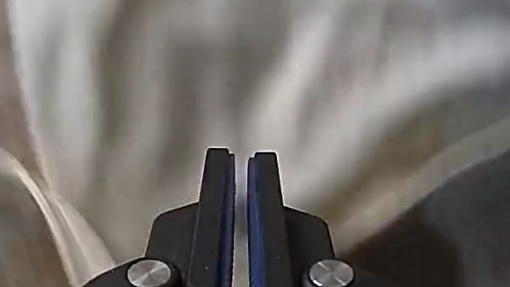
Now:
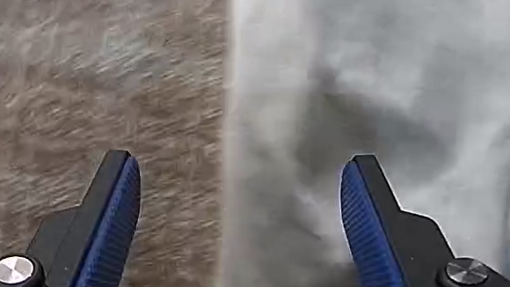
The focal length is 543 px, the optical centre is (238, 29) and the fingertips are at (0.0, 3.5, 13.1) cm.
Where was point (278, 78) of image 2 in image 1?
[63, 54]
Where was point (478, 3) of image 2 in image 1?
out of view
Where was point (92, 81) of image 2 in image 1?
out of view
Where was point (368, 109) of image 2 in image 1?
[168, 48]
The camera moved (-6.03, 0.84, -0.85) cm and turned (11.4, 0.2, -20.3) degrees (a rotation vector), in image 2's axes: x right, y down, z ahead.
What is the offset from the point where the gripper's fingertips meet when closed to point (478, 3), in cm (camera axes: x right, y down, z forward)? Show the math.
In image 1: out of view, so can't triangulate
Estimated depth ≈ 21.0 cm
Right of the camera ≈ 10.0 cm
Down from the camera ≈ -1.1 cm
Offset = (right, down, depth) - fingertips = (10.0, -1.1, 21.0) - (0.0, 3.5, 13.1) = (10.0, -4.6, 7.9) cm
Would the fingertips close on that exact spot? no
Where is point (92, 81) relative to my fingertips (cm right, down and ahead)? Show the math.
In image 1: out of view, so can't triangulate
Estimated depth ≈ 14.8 cm
Right of the camera = (x - centre x) × depth / focal length = (92 - 238) × 14.8 / 543 = -4.0 cm
Down from the camera = (y - centre y) × depth / focal length = (81 - 29) × 14.8 / 543 = 1.4 cm
Offset = (right, down, depth) - fingertips = (-4.0, 1.4, 14.8) - (0.0, 3.5, 13.1) = (-4.0, -2.1, 1.7) cm
Would the fingertips close on that exact spot? no
